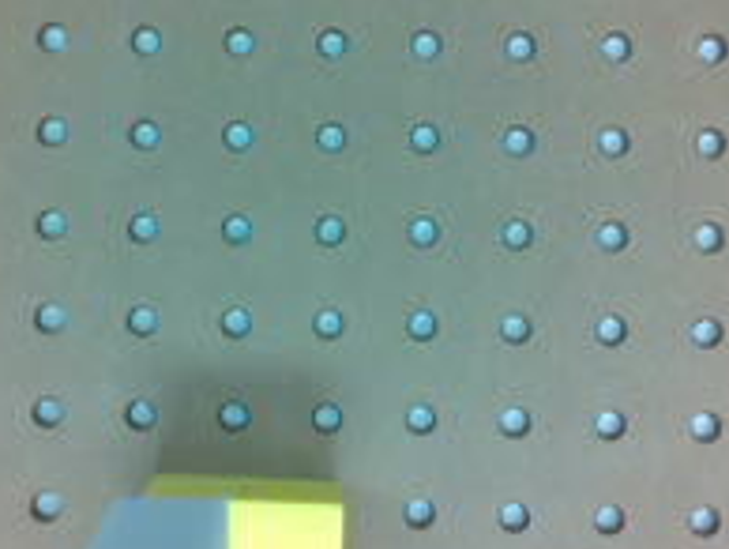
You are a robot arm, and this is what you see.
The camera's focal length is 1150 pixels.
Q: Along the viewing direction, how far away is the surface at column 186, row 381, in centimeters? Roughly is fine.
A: approximately 31 centimeters
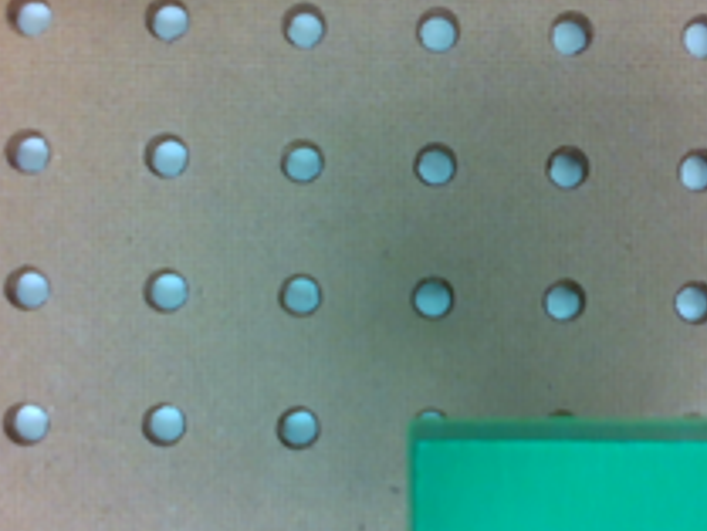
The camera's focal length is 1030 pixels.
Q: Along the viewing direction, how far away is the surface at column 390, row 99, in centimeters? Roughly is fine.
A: approximately 20 centimeters
